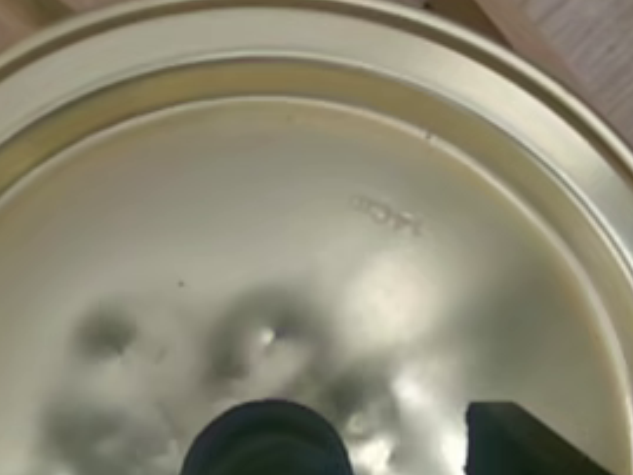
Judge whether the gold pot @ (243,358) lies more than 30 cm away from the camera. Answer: No
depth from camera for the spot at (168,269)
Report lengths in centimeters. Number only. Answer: 15.7
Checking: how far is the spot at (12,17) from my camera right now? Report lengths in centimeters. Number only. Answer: 22.6
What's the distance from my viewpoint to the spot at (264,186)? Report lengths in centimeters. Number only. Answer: 16.1
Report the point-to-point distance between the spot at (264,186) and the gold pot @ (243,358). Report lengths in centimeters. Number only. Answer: 3.0
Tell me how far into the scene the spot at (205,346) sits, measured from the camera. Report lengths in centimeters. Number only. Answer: 15.5
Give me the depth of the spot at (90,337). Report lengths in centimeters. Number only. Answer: 15.5
